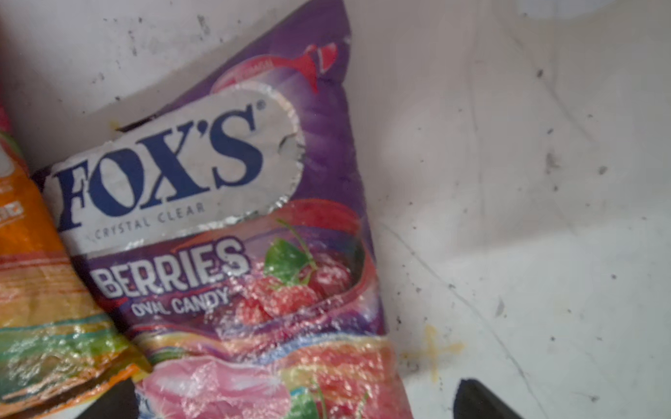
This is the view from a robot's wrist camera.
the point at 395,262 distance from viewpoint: 12.8cm
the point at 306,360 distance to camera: 10.2cm
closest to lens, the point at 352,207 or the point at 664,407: The point at 352,207
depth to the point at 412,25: 10.5cm
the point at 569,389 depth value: 14.9cm
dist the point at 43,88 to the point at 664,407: 27.0cm
